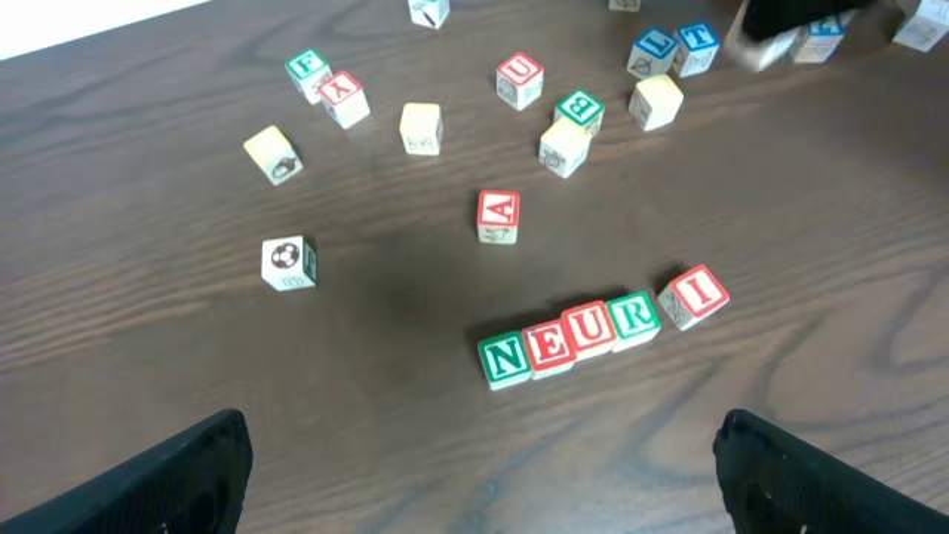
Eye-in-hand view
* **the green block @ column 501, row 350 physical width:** 1.1 inches
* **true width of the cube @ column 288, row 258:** 1.5 inches
